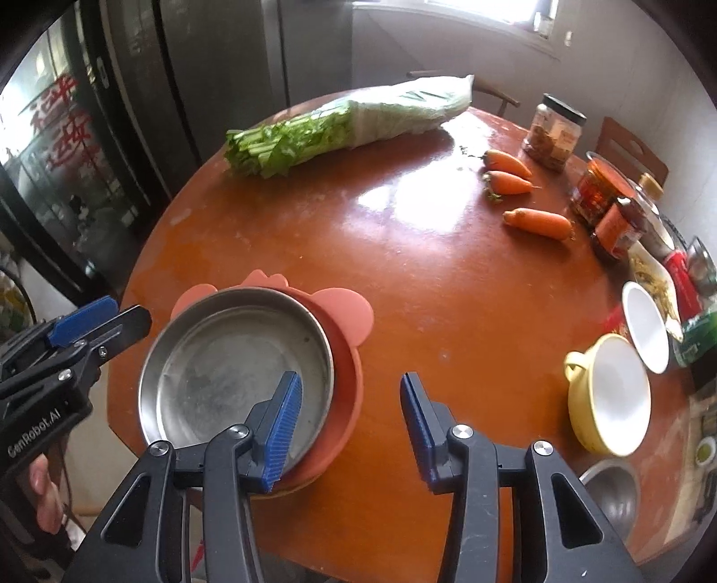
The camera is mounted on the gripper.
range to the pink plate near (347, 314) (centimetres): 17
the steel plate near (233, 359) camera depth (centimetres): 18
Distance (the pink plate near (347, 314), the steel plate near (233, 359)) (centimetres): 9
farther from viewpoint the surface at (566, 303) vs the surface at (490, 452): surface at (566, 303)
